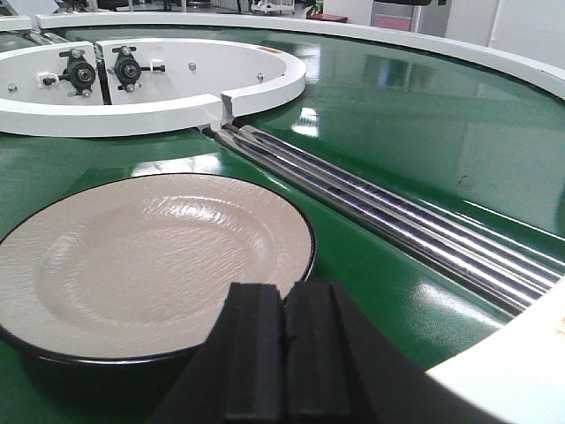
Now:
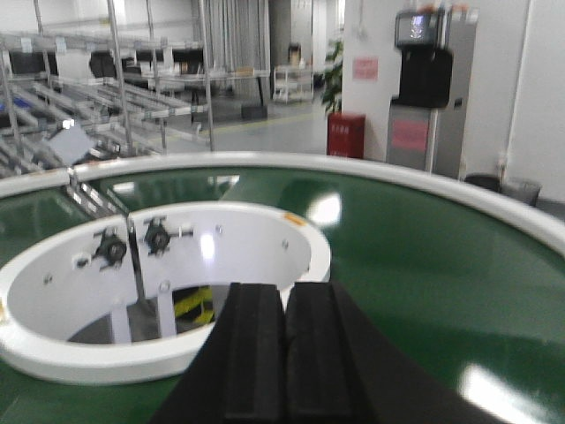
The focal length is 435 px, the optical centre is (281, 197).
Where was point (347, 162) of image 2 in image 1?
[327, 24]
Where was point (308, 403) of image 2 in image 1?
on the gripper
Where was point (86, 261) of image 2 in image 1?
[53, 79]
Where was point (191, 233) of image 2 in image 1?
[162, 69]
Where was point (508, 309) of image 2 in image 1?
[476, 110]
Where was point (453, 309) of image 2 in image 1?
[423, 109]
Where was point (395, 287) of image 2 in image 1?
[369, 97]
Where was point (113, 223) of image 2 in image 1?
[80, 46]
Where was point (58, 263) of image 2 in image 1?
[23, 76]
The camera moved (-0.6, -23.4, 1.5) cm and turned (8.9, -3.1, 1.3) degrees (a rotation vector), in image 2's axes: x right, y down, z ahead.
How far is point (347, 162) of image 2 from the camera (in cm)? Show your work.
In image 1: (327, 24)
Lens distortion: small
Corrected for the turn = (327, 24) rotated by (-8.9, 3.1, -1.3) degrees = (345, 96)
Disparity in y = 96 - 162 = -66 px
Pixels from centre = 96 - 197 = -101 px
Depth = (focal length * move down - pixels from centre * move ahead) / disparity = (435 * (-23.4) - (-101) * 1.5) / (-66) = (-10179 - (-151.5)) / (-66) = -10027.5 / (-66) = 151.9 cm
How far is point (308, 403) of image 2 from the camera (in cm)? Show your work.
In image 1: it moves with the camera, so can't triangulate
Estimated depth ~ 8.0 cm
